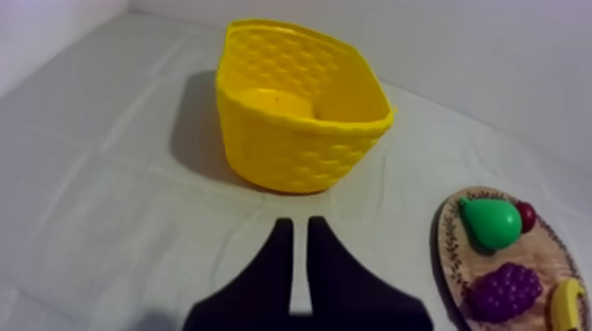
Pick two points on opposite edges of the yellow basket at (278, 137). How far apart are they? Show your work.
Real size ≈ 17.4 cm
Edge pixels: (217, 91), (385, 131)
Size in pixels = √((385 − 217)² + (131 − 91)²) = 173 px
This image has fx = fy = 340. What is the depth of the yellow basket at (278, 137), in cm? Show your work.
Depth = focal length × real size / size in pixels = 340 × 17.4 / 173 = 34.2 cm
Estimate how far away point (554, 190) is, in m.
0.614
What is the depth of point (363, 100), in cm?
43.9
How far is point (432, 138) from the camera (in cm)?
60.7
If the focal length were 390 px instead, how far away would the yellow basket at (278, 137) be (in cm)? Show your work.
Depth = focal length × real size / size in pixels = 390 × 17.4 / 173 = 39.2 cm
